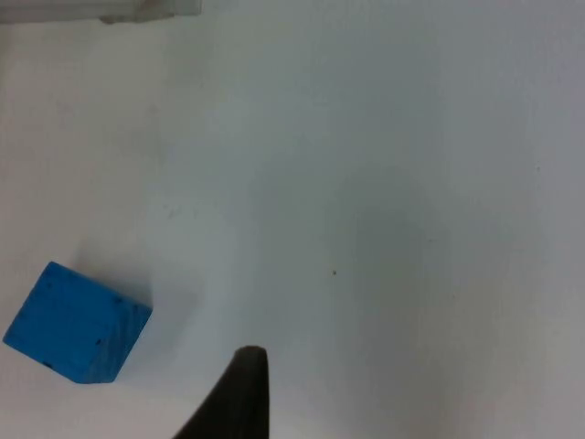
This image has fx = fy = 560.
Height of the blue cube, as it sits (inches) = 2
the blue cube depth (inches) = 12
